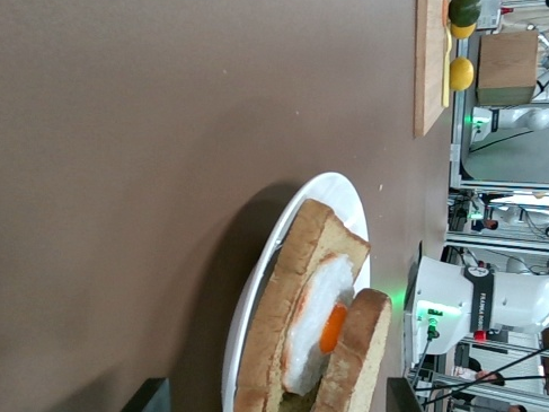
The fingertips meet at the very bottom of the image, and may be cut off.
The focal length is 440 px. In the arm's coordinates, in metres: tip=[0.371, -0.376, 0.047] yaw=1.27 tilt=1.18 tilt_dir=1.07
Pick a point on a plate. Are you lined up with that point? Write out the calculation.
Plate: at (237, 345)
Going straight down, the gripper lands at: (158, 361)
Gap right in the picture ≈ 0.004 m
Gap up in the picture ≈ 0.013 m
Picture right, in the arm's axes = (cos(yaw), sin(yaw)) = (cos(1.27), sin(1.27)) = (0.296, 0.955)
Picture up, in the arm's axes = (-sin(yaw), cos(yaw)) = (-0.955, 0.296)
Move = gap right × picture right + gap up × picture up = 0.004 × (0.296, 0.955) + 0.013 × (-0.955, 0.296) = (-0.011, 0.008) m
Goal = tip + move = (0.371, -0.376) + (-0.011, 0.008) = (0.360, -0.368) m
Distance to move = √((-0.011)² + 0.008²) = 0.014 m
Lined up (within 0.02 m)? 0.014 < 0.02, so yes
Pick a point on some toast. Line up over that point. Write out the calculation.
Toast: at (280, 313)
Going straight down, the gripper lands at: (158, 361)
Gap right in the picture ≈ 0.061 m
Gap up in the picture ≈ -0.001 m
Picture right, in the arm's axes = (cos(yaw), sin(yaw)) = (cos(1.27), sin(1.27)) = (0.296, 0.955)
Picture up, in the arm's axes = (-sin(yaw), cos(yaw)) = (-0.955, 0.296)
Move = gap right × picture right + gap up × picture up = 0.061 × (0.296, 0.955) + (-0.001) × (-0.955, 0.296) = (0.019, 0.058) m
Goal = tip + move = (0.371, -0.376) + (0.019, 0.058) = (0.390, -0.318) m
Distance to move = √(0.019² + 0.058²) = 0.061 m
Lined up before moving (within 0.02 m)? 0.061 ≥ 0.02, so no
